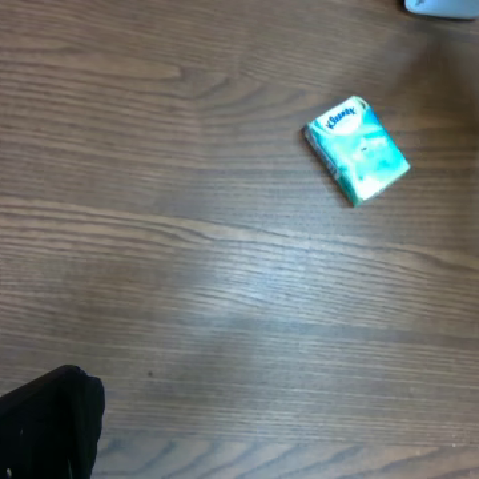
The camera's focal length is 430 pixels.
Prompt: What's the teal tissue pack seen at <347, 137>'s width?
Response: 5.5 centimeters

